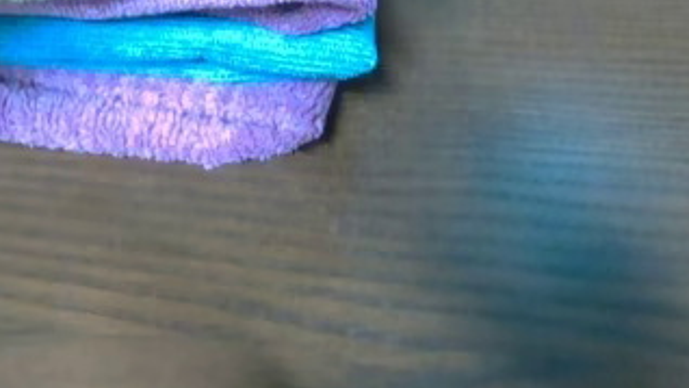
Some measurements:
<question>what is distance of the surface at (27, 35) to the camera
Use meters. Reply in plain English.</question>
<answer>The z-distance from the camera to the surface at (27, 35) is 0.195 metres.</answer>
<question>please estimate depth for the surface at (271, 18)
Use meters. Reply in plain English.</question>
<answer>The surface at (271, 18) sits 0.184 metres from the camera.</answer>
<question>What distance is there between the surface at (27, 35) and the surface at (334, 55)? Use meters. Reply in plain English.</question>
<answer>The surface at (334, 55) lies at a distance from the surface at (27, 35) of about 0.085 metres.</answer>
